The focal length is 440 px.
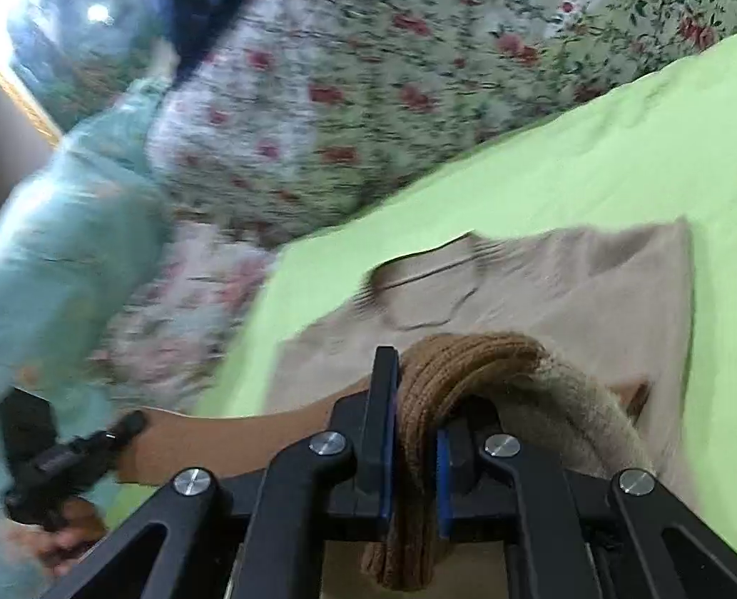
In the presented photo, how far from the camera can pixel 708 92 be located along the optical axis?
10.56 inches

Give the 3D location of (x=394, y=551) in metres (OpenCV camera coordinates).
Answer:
(0.005, 0.061, 0.095)

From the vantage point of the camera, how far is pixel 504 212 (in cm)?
41.3

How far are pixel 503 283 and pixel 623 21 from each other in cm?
29.3

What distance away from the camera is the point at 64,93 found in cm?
109.4

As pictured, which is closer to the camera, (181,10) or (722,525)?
(722,525)

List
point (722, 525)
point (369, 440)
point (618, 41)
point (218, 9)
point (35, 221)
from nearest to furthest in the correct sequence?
point (369, 440) < point (722, 525) < point (618, 41) < point (218, 9) < point (35, 221)

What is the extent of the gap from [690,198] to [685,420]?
16.8 cm

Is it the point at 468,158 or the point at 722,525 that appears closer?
the point at 722,525

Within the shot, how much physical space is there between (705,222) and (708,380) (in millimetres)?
119

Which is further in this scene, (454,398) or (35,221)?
(35,221)

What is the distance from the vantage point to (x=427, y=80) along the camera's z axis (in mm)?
458

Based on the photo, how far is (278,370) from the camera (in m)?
0.525

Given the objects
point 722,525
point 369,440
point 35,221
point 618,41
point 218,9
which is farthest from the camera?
point 35,221

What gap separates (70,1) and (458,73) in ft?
3.734

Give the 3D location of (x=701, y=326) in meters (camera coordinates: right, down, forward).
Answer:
(0.193, 0.022, 0.205)

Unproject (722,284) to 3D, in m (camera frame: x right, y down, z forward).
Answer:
(0.213, -0.003, 0.205)

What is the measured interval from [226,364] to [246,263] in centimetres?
18.6

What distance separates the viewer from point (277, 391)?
506 millimetres

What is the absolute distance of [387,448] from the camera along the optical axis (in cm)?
8.6

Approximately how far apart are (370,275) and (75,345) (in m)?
0.591

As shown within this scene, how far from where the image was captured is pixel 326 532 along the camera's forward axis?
0.072m

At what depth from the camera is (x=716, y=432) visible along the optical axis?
16.7cm
